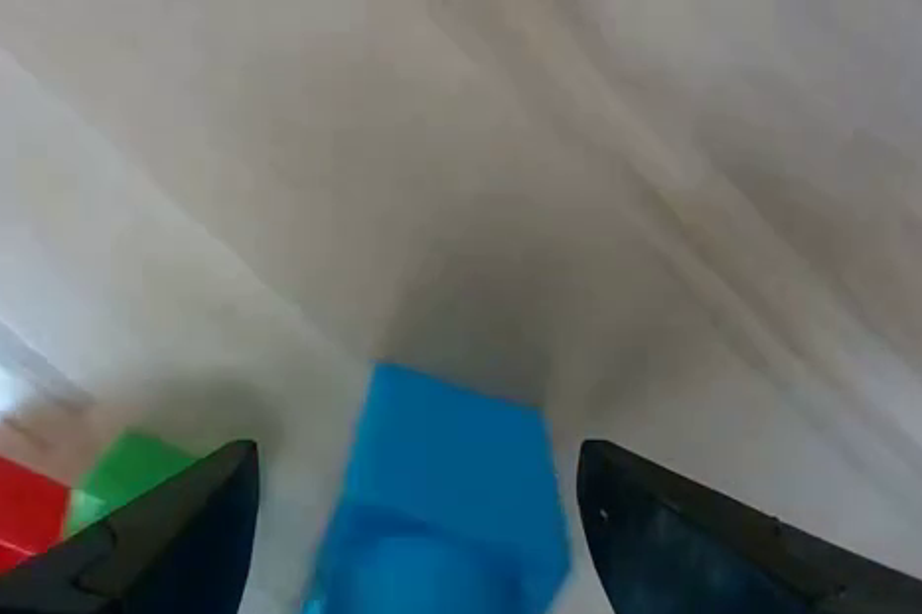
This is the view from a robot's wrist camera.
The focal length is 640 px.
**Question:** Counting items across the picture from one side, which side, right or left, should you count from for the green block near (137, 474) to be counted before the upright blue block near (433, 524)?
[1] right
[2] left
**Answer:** [2] left

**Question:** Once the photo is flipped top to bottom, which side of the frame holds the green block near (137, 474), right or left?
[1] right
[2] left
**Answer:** [2] left

